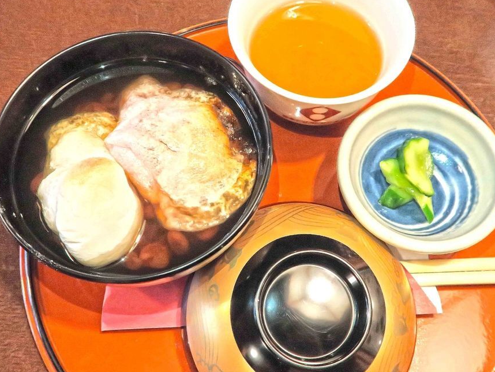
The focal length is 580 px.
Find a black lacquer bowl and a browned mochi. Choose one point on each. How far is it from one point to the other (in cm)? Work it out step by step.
Black lacquer bowl: pixel (82, 78), depth ≈ 28.7 cm
Browned mochi: pixel (182, 153), depth ≈ 26.8 cm
Difference across the image ≈ 6.4 cm
Depth difference = 28.7 − 26.8 = 1.9 cm
Total distance = √(difference across the image² + depth difference²) = √(6.4² + 1.9²) = 6.7 cm
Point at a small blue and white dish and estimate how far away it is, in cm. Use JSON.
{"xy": [452, 178], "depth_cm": 30.3}
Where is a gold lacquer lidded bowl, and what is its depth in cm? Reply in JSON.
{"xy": [302, 324], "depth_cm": 23.4}
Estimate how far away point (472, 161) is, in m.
0.30
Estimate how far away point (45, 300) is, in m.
0.29
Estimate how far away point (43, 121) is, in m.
0.28
